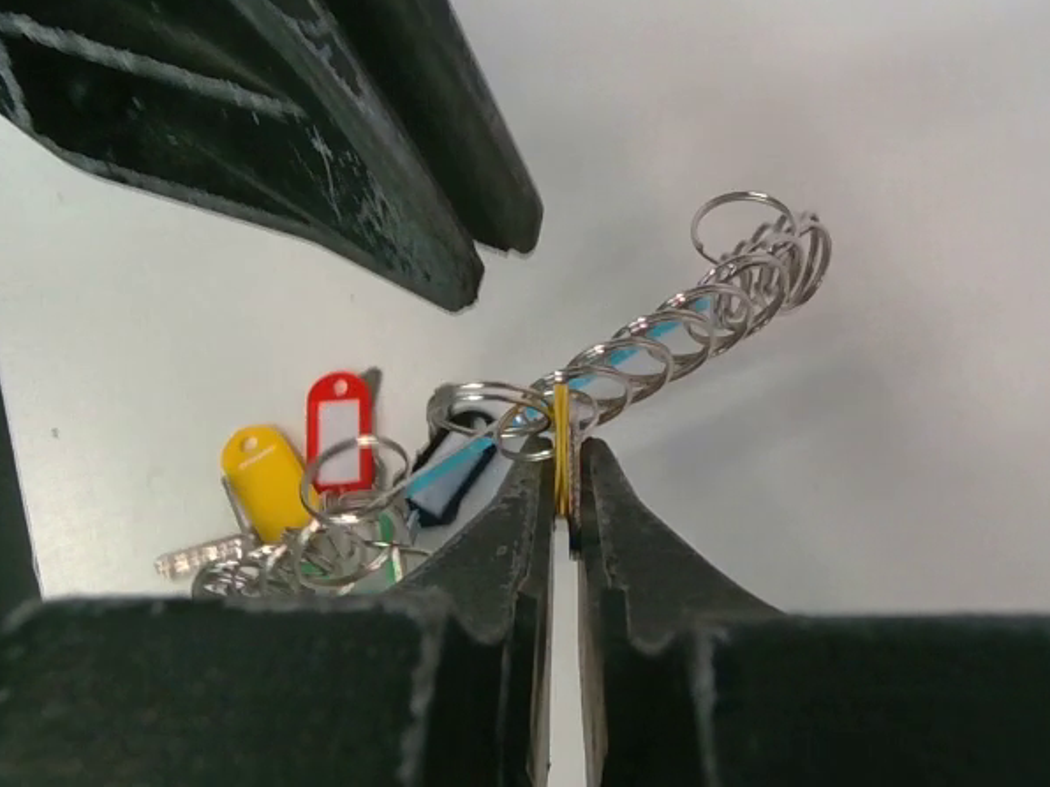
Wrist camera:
Is the yellow tag at (x=259, y=462) less than 0.038 metres wide from edge to edge?
A) No
B) Yes
=> B
To be centred horizontally in the shot, must the red tag at (x=337, y=418) move to the right or to the left?
A) left
B) right
=> B
right or left: to end up in the horizontal centre of the frame, which way does the yellow tag at (x=259, y=462) move?
A) right
B) left
=> A
